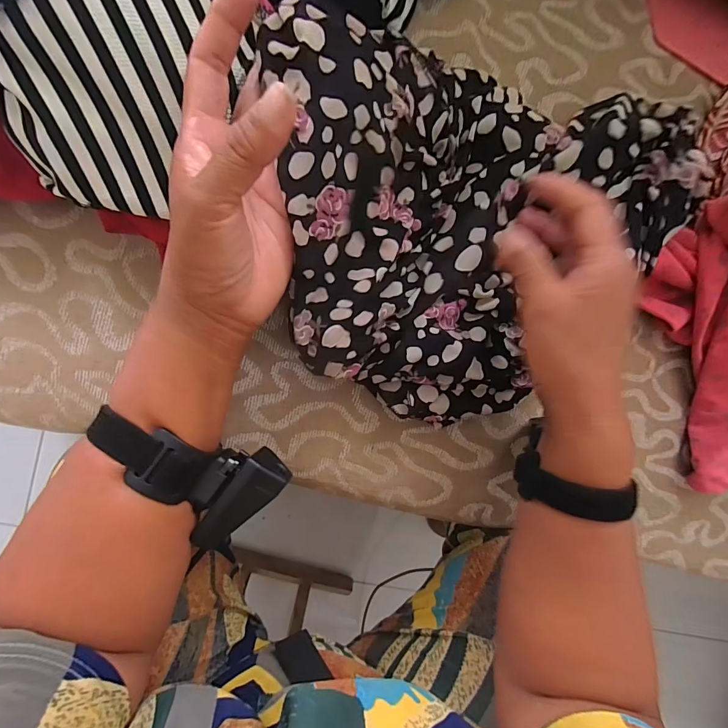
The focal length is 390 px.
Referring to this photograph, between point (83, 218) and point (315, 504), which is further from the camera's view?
point (315, 504)

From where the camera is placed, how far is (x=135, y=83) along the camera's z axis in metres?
0.23

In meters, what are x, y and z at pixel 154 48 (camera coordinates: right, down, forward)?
(-0.116, -0.171, 0.230)

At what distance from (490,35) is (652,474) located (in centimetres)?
42.1

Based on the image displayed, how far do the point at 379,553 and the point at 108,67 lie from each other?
806 mm

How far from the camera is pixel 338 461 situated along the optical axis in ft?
1.10

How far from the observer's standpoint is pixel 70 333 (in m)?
0.30

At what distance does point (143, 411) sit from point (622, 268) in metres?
0.28

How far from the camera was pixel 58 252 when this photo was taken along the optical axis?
0.30 metres

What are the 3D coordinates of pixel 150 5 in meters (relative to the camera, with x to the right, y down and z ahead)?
(-0.116, -0.191, 0.227)

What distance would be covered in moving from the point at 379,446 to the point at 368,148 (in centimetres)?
22.1

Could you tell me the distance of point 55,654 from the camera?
18.1 centimetres

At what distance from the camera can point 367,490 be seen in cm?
34.4

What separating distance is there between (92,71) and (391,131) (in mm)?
169

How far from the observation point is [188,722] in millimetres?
201

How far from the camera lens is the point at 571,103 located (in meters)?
0.37

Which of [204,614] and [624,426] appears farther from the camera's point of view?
[204,614]

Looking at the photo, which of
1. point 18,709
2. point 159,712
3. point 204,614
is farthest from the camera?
point 204,614

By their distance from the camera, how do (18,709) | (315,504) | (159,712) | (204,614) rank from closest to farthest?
(18,709)
(159,712)
(204,614)
(315,504)

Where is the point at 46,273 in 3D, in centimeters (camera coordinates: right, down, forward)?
(-24.5, -6.7, 30.3)

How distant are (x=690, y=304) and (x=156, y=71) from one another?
442mm

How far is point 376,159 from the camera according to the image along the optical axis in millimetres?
251
